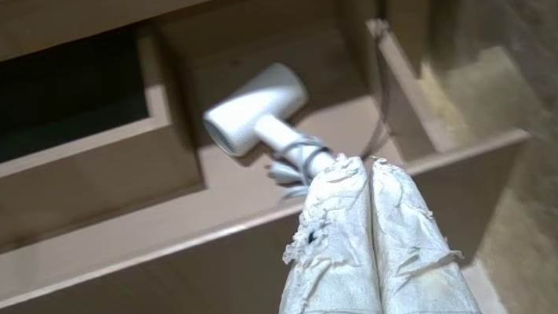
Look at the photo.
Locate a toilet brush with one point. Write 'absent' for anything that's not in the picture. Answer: absent
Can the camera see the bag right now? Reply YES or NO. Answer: NO
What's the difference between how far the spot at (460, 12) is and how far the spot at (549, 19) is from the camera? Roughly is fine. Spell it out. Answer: seventeen centimetres
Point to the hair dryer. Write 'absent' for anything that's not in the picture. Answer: (259, 106)
